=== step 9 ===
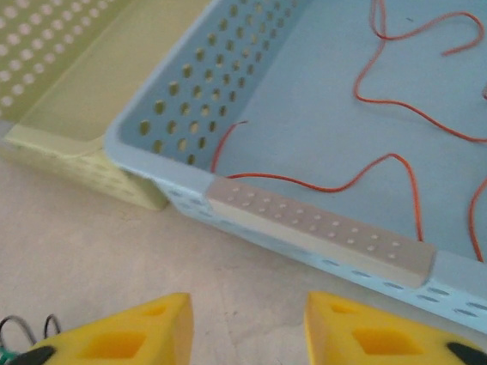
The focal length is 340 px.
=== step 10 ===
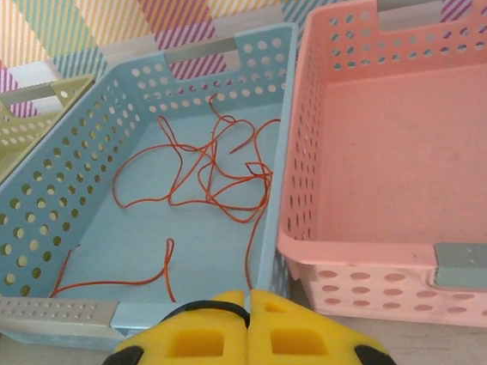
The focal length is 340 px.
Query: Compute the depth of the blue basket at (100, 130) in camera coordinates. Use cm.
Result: About 34.2cm
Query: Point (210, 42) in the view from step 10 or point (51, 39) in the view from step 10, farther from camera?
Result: Point (51, 39) in the view from step 10
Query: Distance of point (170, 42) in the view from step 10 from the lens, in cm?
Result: About 45.5cm
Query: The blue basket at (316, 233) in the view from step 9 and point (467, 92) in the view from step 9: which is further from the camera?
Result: Point (467, 92) in the view from step 9
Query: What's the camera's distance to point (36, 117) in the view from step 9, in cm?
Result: About 31.4cm
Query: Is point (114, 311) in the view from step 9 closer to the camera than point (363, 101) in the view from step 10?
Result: Yes
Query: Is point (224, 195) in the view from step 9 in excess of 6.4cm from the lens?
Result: Yes
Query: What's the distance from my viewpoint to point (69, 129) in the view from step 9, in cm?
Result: About 29.6cm
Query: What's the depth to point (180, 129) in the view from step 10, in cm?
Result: About 39.0cm
